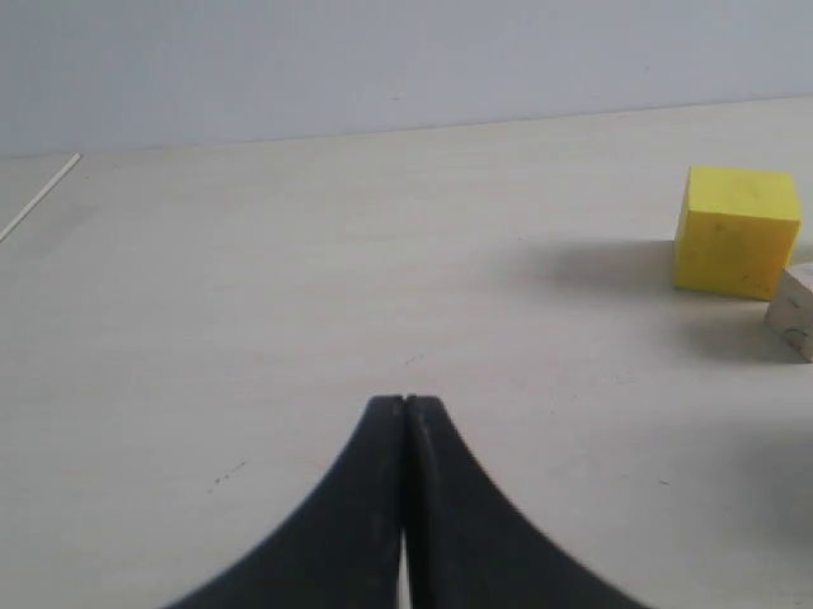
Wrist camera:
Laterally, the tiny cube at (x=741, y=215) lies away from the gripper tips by 195 mm right.
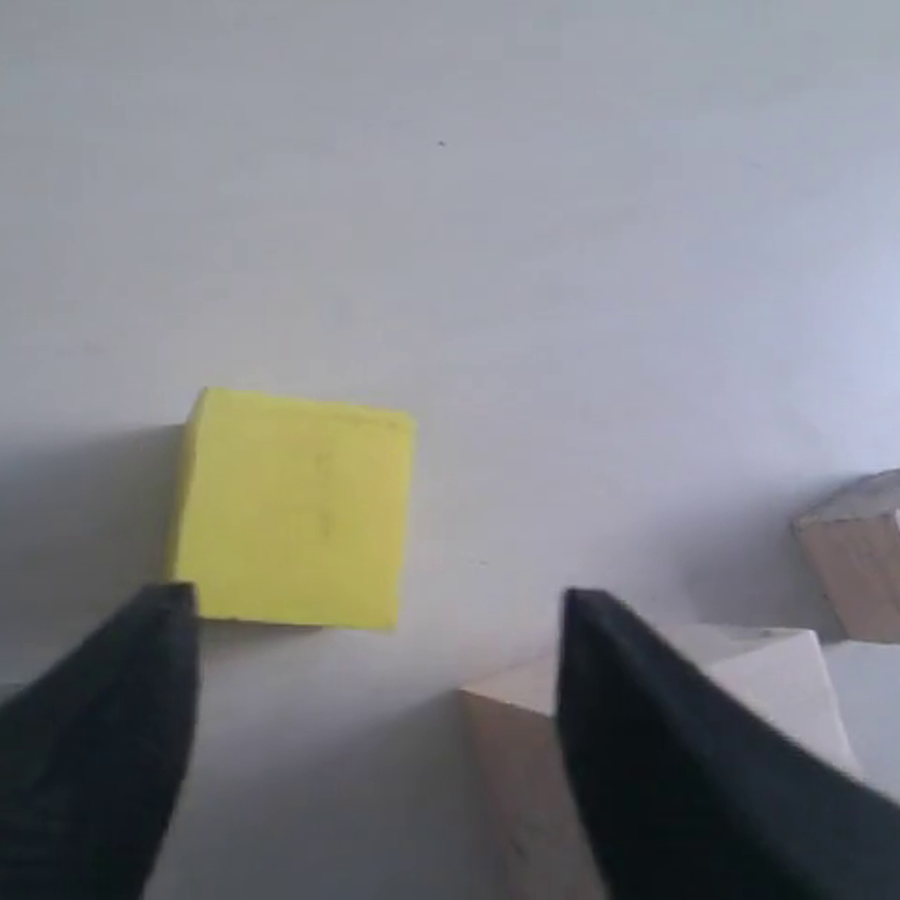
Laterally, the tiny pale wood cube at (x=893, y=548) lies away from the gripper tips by 171 mm right.
